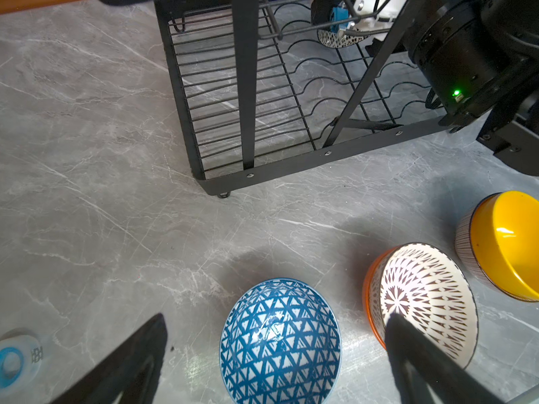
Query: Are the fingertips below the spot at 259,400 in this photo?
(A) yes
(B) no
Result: B
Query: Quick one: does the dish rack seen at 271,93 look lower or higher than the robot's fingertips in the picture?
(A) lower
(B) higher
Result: B
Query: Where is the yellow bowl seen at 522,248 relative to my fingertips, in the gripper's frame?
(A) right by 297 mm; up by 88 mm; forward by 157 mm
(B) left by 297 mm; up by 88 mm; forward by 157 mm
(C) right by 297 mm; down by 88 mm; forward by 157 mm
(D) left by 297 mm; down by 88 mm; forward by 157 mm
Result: C
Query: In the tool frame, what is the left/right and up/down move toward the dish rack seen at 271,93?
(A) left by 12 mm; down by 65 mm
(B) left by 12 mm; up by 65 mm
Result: B
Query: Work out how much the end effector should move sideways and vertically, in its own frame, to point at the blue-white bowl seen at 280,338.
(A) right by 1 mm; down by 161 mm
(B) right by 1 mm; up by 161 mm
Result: A
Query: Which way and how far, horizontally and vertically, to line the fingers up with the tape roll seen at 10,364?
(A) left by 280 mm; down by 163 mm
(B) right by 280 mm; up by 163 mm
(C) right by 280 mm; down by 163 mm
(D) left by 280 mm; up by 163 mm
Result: A
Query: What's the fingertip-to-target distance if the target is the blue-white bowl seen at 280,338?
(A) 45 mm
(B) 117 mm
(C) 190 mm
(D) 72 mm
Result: C
